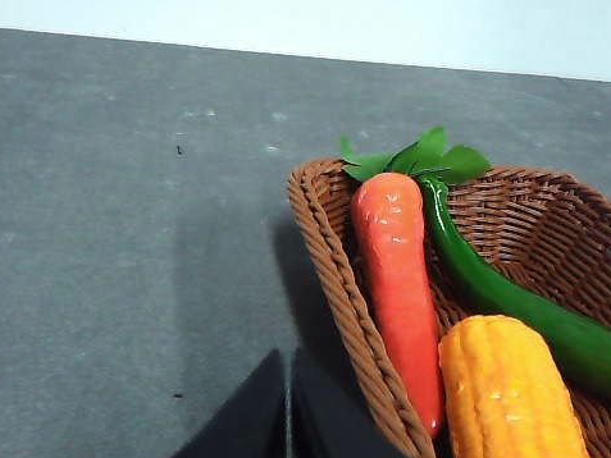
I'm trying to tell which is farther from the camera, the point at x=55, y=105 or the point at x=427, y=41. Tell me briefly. My answer is the point at x=427, y=41.
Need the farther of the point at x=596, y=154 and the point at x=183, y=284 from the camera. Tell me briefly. The more distant is the point at x=596, y=154.
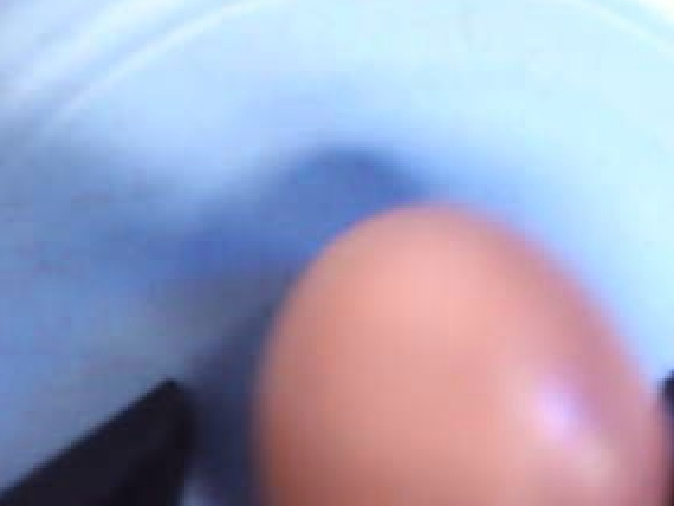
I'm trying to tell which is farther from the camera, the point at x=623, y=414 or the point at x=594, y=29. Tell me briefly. My answer is the point at x=594, y=29.
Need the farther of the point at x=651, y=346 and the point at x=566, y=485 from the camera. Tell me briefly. The more distant is the point at x=651, y=346.
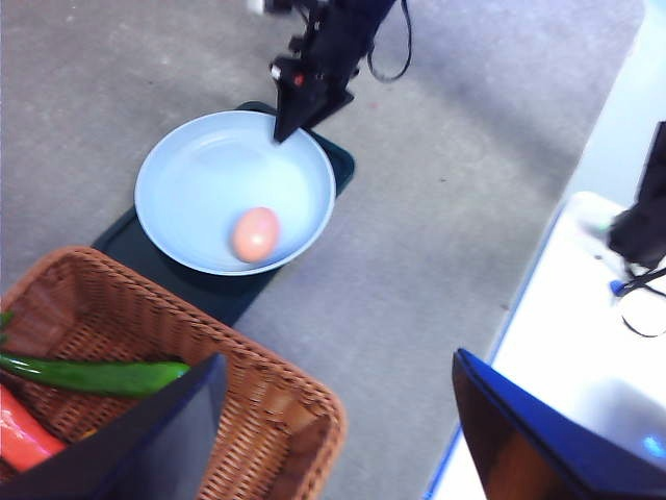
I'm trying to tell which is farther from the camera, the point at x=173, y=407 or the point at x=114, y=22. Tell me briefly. My answer is the point at x=114, y=22.
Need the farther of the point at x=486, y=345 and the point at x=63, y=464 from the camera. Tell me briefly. The more distant is the point at x=486, y=345.
